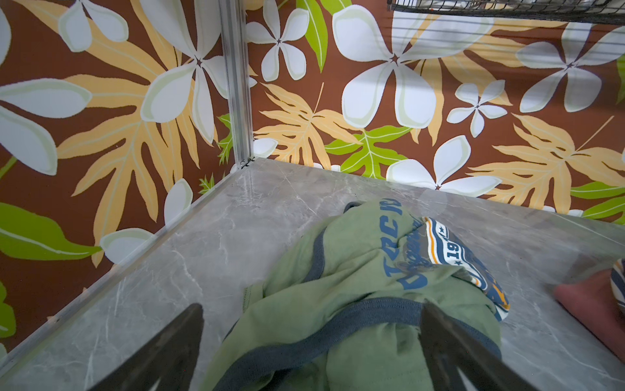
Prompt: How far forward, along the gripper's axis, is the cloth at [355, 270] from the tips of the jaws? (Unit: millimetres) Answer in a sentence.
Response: The forward distance from the fingertips along the approach axis to the cloth at [355, 270] is 89 mm.

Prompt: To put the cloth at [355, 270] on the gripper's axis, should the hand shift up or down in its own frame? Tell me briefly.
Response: Move down.

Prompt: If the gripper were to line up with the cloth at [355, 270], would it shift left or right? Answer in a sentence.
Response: Relative to my fingers, the cloth at [355, 270] is on my right.

